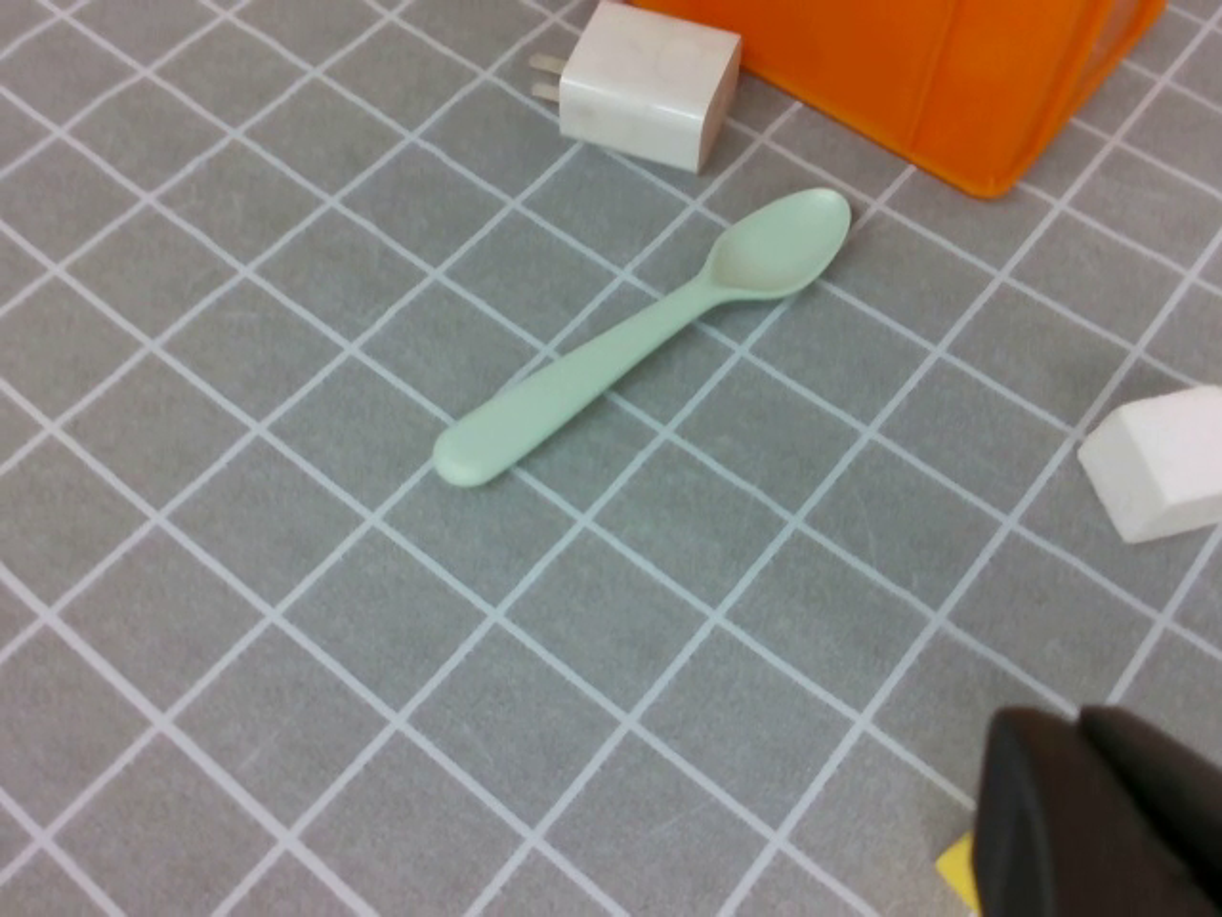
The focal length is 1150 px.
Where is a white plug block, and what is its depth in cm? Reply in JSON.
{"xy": [1152, 459], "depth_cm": 32.7}
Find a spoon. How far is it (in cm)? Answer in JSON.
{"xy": [778, 247], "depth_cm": 39.3}
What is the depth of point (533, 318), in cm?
38.3
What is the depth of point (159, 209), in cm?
40.2
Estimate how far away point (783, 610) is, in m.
0.334
